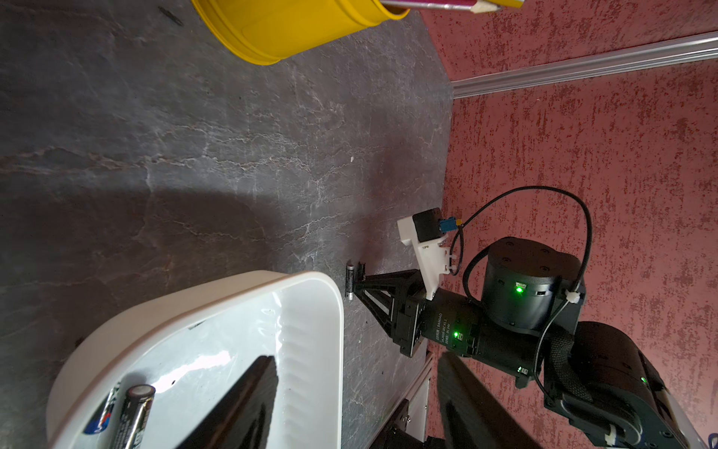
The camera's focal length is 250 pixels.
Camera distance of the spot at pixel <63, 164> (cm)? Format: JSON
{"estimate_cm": 11.8}

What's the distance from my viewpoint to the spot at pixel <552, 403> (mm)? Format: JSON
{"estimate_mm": 215}

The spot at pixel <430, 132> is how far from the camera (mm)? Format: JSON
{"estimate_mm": 560}

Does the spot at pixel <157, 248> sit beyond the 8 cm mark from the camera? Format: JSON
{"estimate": true}

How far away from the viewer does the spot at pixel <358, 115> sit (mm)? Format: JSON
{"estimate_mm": 317}

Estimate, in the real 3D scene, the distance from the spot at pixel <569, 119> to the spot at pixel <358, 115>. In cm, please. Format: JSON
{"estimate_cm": 59.1}

